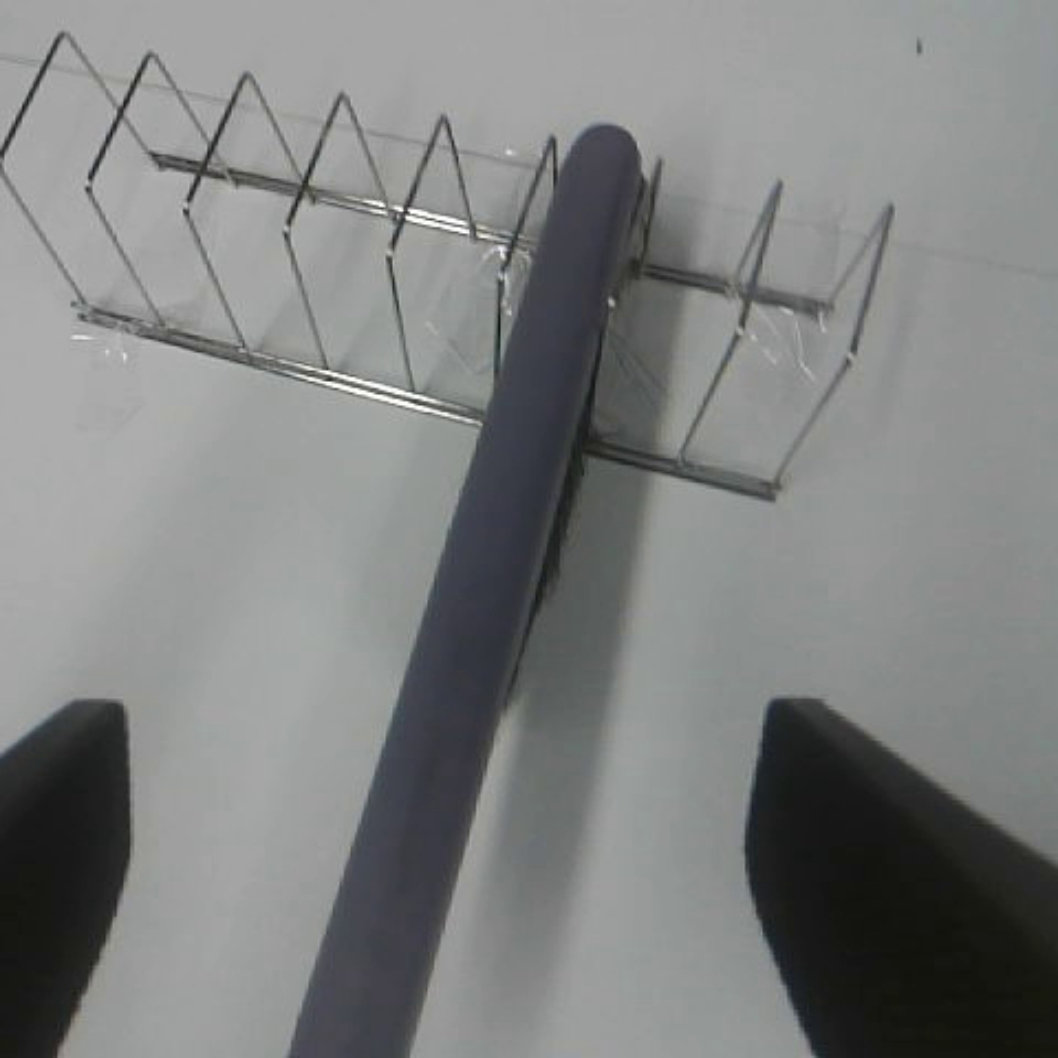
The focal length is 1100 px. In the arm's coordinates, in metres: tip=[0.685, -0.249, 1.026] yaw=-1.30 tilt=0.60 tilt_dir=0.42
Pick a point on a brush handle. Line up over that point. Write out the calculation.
Brush handle: pixel (369, 979)
Where the gripper would land: (493, 760)
Error right in the picture ≈ -0.029 m
Error up in the picture ≈ -0.050 m
Picture right, in the arm's axes = (cos(yaw), sin(yaw)) = (cos(-1.30), sin(-1.30)) = (0.267, -0.964)
Picture up, in the arm's axes = (-sin(yaw), cos(yaw)) = (0.964, 0.267)
Move = error right × picture right + error up × picture up = -0.029 × (0.267, -0.964) + (-0.050) × (0.964, 0.267) = (-0.056, 0.015) m
Target = tip + move = (0.685, -0.249) + (-0.056, 0.015) = (0.629, -0.234) m
Distance to move = √((-0.056)² + 0.015²) = 0.058 m
Lined up before the move (within 0.02 m)? 0.058 ≥ 0.02, so no
